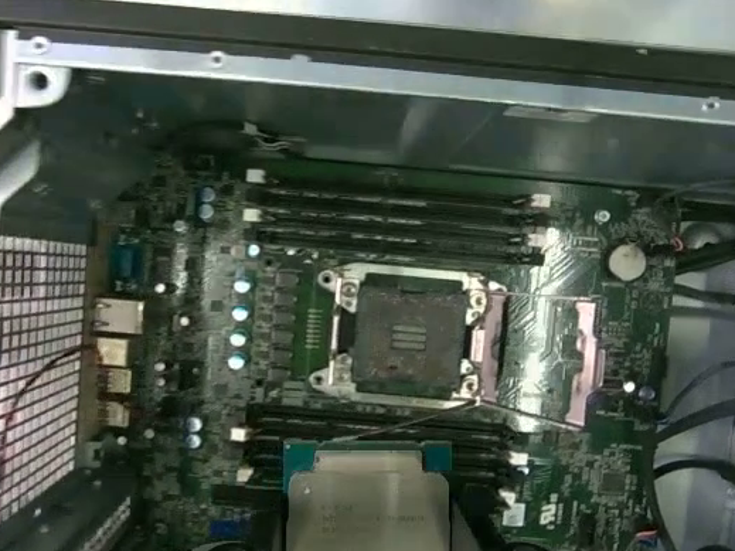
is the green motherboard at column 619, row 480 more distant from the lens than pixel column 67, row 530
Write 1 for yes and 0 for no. 1
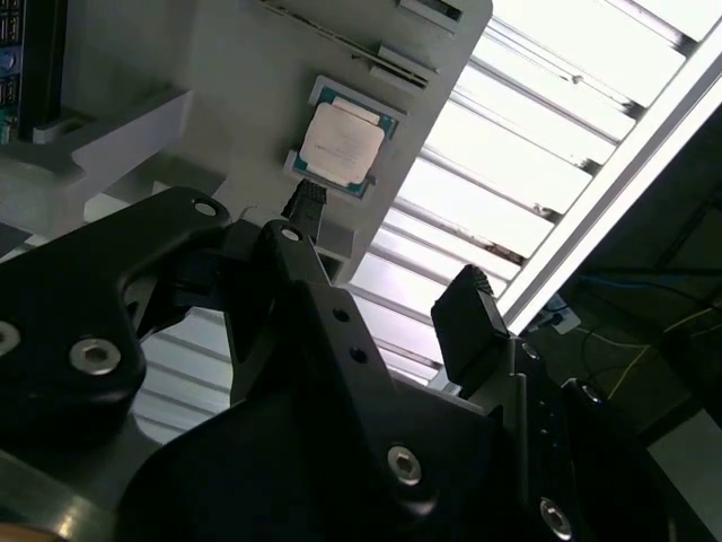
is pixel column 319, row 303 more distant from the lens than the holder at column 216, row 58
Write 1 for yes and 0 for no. 0
